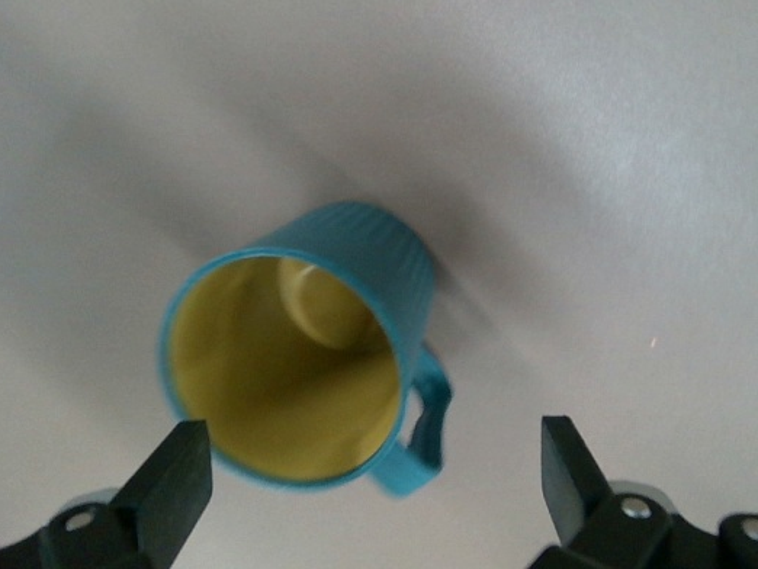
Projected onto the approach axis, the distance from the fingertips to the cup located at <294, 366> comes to 7.6 cm.
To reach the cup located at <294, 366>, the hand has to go left.
